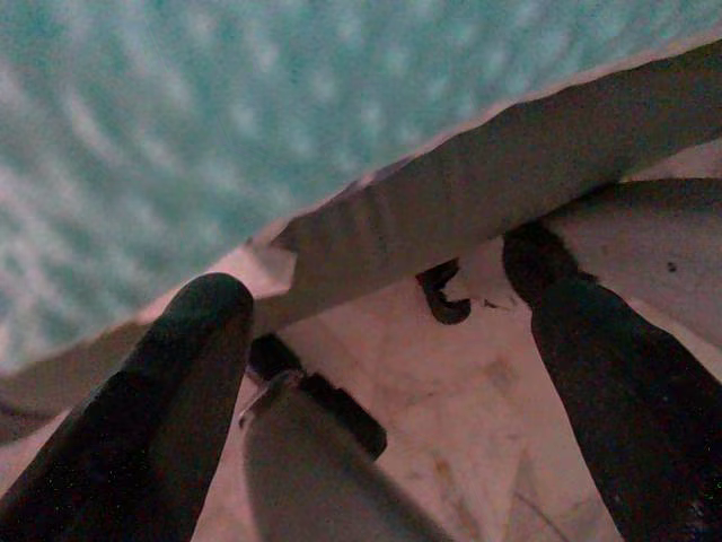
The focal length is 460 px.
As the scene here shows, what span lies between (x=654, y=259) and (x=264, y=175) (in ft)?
0.78

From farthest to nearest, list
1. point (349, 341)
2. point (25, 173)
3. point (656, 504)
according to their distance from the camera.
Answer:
1. point (349, 341)
2. point (25, 173)
3. point (656, 504)

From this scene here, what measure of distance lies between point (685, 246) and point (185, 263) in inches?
9.76

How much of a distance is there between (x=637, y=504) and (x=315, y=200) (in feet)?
0.34

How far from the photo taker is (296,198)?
0.430 feet

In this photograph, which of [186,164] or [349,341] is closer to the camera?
[186,164]

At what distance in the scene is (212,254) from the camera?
0.14 metres

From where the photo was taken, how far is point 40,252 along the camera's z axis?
11.8 centimetres

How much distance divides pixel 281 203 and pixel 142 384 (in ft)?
0.24

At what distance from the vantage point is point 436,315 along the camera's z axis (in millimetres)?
731

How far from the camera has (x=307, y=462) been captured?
23.3 centimetres

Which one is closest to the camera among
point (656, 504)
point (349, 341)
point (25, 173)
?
point (656, 504)

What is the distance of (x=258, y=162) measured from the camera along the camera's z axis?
0.394ft

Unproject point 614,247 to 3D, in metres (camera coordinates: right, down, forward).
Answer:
(0.156, -0.014, 0.284)

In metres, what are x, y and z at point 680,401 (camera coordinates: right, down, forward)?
(0.044, 0.018, 0.063)

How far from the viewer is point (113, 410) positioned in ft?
0.20

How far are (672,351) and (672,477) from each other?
21 mm

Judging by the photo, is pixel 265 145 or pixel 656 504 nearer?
pixel 656 504

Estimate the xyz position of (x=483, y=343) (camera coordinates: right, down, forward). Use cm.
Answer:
(20.3, 12.5, 77.7)

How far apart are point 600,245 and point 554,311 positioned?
0.23 metres

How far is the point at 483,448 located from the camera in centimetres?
78.6

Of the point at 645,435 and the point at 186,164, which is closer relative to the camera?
the point at 645,435

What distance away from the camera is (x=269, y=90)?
115 mm
